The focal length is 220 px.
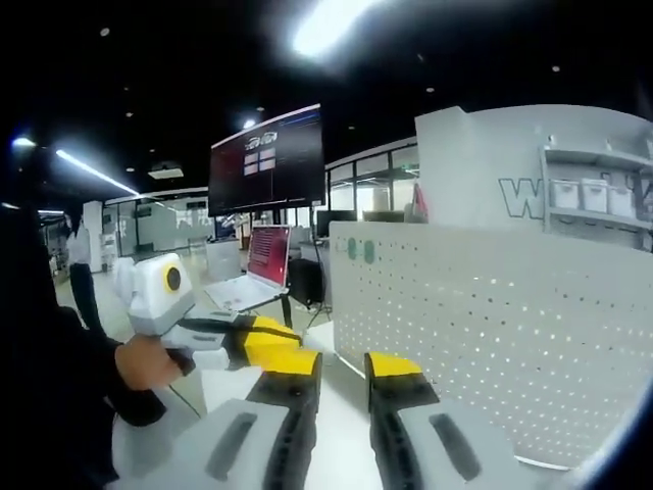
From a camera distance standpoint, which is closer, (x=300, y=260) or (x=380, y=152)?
(x=300, y=260)

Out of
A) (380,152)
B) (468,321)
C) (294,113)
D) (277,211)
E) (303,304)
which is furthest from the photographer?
(380,152)

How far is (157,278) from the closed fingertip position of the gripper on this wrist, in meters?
0.17

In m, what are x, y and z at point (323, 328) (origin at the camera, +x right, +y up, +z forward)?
(-0.050, -0.272, 0.720)

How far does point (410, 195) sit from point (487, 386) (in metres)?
3.80

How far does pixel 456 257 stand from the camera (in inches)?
10.19

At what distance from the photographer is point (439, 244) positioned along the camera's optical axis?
27.9 cm

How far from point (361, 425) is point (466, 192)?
2685 mm

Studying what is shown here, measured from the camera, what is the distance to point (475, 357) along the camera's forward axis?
9.23 inches

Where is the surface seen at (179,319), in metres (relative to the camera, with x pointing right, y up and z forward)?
(-0.156, -0.067, 0.161)

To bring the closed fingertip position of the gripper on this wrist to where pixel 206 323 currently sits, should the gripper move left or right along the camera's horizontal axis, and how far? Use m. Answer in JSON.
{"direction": "left", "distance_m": 0.138}

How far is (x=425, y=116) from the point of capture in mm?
2415

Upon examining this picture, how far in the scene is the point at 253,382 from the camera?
0.43 meters

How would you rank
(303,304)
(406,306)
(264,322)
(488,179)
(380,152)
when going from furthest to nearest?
(380,152) > (303,304) > (488,179) > (406,306) > (264,322)

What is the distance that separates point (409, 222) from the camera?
2.73m

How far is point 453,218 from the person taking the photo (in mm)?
2425

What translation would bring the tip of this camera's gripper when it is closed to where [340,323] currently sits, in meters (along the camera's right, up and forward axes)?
(-0.006, -0.125, 0.389)

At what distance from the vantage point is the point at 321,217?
3.04 metres

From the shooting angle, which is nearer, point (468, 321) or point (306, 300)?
point (468, 321)

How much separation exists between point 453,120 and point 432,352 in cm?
293.3

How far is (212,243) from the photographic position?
3697 mm

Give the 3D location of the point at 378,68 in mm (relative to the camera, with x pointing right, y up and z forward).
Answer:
(419, 1917, 1647)

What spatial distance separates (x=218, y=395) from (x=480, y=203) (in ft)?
9.39

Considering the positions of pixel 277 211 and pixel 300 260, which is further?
pixel 300 260

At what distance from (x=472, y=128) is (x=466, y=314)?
9.540ft

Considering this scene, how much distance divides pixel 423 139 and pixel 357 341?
2.93m

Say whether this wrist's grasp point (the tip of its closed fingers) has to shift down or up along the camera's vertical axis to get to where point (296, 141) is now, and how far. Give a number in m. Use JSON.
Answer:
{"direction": "up", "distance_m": 0.417}
